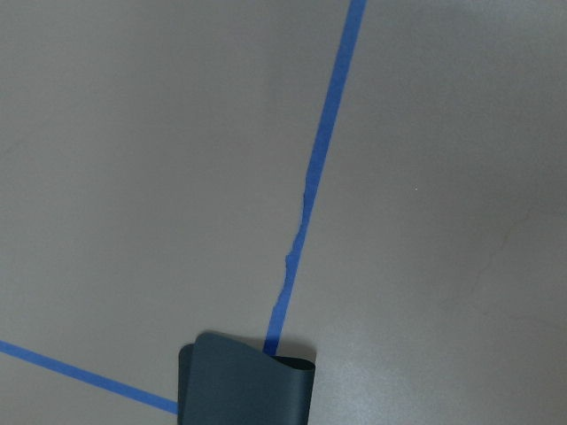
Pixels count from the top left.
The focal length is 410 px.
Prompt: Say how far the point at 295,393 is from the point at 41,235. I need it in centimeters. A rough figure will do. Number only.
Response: 23

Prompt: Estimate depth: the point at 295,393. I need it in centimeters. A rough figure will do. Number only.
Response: 28

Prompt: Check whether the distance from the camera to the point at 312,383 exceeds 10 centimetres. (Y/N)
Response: Y.

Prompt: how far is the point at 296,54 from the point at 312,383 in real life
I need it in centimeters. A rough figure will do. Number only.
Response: 22

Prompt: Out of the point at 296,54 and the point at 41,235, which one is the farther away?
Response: point at 41,235

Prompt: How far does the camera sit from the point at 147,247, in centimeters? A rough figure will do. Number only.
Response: 31

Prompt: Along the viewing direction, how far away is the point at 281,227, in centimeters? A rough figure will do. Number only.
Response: 28

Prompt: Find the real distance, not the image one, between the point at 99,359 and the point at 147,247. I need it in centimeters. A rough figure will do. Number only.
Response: 10

